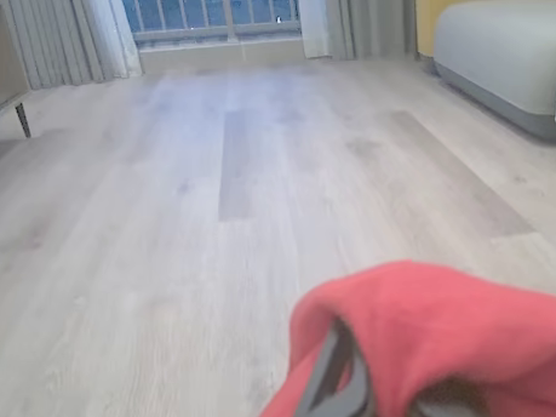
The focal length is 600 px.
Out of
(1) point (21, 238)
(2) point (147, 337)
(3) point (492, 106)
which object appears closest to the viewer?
(2) point (147, 337)

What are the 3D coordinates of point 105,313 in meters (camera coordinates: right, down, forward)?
(-0.319, 0.201, 1.203)

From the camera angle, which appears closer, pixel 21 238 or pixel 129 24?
pixel 21 238

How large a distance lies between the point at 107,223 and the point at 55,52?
2153 millimetres

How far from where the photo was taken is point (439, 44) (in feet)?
8.638

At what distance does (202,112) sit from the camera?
2630 millimetres

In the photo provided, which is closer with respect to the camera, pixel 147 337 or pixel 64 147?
pixel 147 337

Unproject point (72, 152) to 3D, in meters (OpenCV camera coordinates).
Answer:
(-0.696, -0.190, 2.258)

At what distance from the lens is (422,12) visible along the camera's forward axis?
2.908 m

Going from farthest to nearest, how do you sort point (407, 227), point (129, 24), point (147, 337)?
point (129, 24) → point (407, 227) → point (147, 337)

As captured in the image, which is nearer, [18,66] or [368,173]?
[368,173]

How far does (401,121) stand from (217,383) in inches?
58.26

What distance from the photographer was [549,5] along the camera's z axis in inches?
84.32

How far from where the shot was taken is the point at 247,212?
1570 millimetres

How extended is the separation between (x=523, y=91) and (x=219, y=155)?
3.298ft

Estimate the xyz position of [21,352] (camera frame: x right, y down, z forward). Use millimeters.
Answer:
(-437, 251, 1120)

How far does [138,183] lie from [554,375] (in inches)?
73.15

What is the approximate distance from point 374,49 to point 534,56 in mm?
2027

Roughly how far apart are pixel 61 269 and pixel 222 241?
342 millimetres

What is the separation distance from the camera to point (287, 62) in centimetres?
357.6

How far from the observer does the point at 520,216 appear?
4.406ft

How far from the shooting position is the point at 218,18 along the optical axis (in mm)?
3746

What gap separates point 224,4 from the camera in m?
3.679
